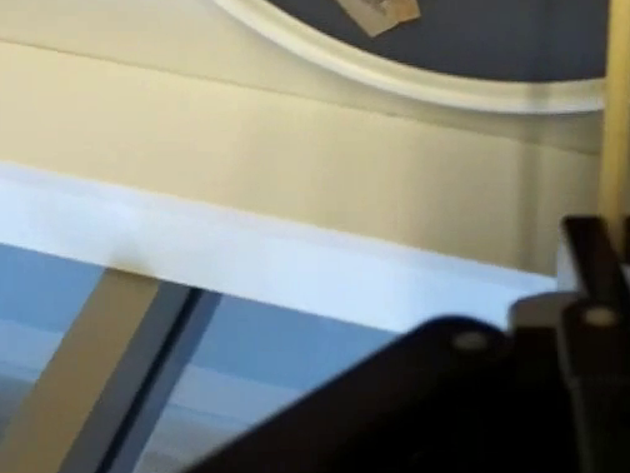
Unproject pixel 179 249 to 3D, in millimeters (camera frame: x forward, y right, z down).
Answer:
(618, -86, 8)

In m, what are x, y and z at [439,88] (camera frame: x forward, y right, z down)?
(0.527, 0.073, -0.087)

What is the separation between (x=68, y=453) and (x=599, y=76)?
1.302 ft

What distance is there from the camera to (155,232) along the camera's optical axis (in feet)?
2.005

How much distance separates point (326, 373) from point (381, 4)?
0.325m

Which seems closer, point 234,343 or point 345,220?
point 345,220

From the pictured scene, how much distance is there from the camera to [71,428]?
61.5 centimetres

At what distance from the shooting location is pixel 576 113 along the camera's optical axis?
1.776 ft

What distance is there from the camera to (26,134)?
0.618 m

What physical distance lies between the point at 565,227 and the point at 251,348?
1.952ft

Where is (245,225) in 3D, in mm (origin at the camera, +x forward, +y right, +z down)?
(574, -41, -7)

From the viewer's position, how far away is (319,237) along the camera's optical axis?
0.558m

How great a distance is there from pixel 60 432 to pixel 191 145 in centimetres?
19.8

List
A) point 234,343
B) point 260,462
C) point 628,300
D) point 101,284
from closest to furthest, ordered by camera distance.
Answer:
point 260,462 → point 628,300 → point 101,284 → point 234,343

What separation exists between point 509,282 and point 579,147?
104mm

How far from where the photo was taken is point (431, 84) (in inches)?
20.79

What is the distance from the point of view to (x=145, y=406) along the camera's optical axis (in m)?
0.681

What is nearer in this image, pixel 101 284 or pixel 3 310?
pixel 101 284

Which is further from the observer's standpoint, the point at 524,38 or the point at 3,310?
the point at 3,310

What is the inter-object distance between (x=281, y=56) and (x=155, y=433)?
0.298 m

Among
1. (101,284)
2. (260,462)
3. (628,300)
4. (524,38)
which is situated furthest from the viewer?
(101,284)

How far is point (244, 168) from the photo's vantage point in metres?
0.585

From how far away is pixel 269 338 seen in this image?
738 mm
